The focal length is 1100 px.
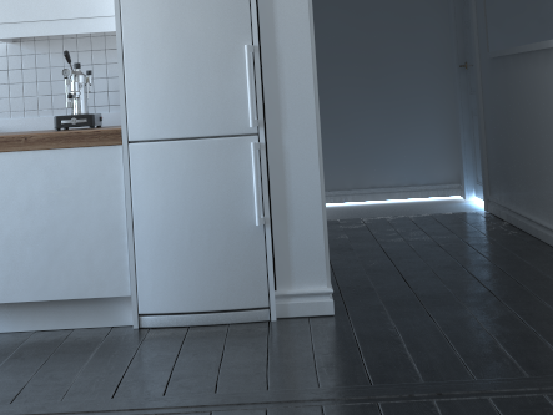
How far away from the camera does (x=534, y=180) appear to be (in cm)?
693

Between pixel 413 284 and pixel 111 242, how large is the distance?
1.59 metres

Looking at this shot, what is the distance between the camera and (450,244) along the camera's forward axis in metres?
6.87

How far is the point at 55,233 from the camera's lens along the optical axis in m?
4.87

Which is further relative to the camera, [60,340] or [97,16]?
[97,16]

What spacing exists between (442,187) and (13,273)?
5536 millimetres

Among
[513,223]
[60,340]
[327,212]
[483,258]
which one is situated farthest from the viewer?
[327,212]

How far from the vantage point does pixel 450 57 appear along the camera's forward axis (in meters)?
9.64

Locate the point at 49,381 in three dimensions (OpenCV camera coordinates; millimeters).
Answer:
(-822, 623, 4062)

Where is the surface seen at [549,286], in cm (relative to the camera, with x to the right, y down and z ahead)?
(128, 36, 536)

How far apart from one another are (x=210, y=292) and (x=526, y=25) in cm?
294

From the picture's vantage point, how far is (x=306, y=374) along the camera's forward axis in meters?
3.98

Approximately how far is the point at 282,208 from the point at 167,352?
2.88ft

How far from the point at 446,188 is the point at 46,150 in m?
5.51

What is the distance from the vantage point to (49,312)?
498 cm

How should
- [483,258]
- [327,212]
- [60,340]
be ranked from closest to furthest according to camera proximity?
1. [60,340]
2. [483,258]
3. [327,212]

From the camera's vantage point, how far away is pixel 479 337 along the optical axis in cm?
439

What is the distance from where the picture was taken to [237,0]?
15.6ft

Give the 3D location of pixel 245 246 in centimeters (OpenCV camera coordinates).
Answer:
(-14, 16, 486)

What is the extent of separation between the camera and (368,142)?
972cm

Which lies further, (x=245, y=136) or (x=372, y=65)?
(x=372, y=65)

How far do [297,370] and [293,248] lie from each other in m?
1.00

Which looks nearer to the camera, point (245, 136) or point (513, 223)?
point (245, 136)
